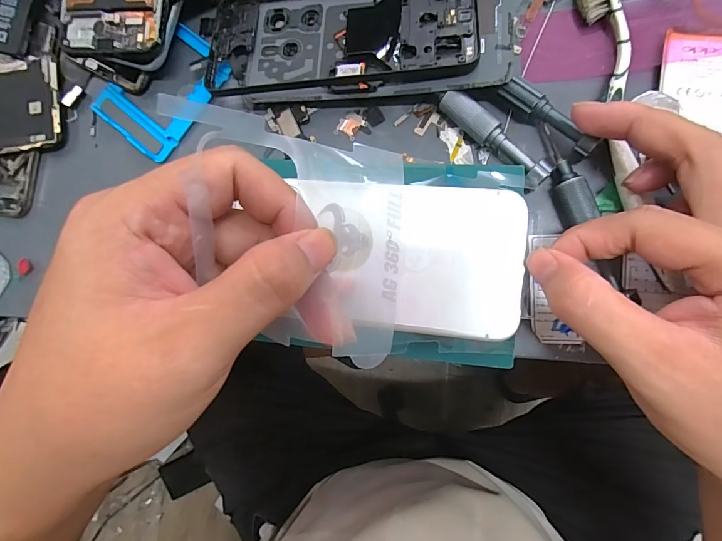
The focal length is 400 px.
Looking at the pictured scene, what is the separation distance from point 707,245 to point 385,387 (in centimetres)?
83.1

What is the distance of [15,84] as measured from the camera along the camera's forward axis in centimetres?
28.5

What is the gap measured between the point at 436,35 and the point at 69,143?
0.262 m

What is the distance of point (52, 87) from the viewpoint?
0.281 metres

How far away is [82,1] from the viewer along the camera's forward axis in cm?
25.3

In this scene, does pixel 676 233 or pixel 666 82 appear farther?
pixel 666 82

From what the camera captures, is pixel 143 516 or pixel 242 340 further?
pixel 143 516

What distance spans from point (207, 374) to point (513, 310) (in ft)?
0.473

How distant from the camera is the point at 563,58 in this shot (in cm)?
22.4

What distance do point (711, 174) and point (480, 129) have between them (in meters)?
0.105

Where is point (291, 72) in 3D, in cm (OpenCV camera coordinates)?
(-4.3, -12.4, 24.8)

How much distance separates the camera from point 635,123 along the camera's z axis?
0.581 ft

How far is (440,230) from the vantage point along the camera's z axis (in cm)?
19.1

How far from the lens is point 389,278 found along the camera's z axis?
17.7 centimetres

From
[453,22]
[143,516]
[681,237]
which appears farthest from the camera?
[143,516]

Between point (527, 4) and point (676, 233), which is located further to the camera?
point (527, 4)

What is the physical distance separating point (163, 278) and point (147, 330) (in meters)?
0.021

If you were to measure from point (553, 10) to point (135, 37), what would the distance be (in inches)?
9.79

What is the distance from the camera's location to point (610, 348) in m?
0.154

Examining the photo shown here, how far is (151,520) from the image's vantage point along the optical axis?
3.463ft

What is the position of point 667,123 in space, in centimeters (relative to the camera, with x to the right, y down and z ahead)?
(13.4, -6.5, 17.0)

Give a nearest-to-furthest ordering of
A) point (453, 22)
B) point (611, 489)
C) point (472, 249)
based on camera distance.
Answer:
point (472, 249) < point (453, 22) < point (611, 489)

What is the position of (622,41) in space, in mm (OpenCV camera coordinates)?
(141, -125, 209)
